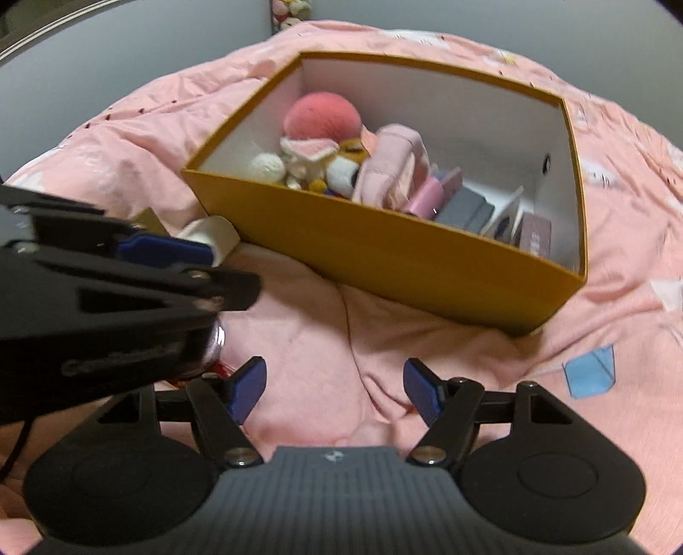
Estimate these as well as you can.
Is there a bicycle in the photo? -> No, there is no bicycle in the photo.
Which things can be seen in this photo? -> Open box, plush toys, small items, pink bedding, black gripper parts
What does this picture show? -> An open box of plush toys and other small items sits on rumpled pink bedding, with black gripper parts in the foreground.
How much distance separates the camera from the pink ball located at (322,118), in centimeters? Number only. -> 31.1
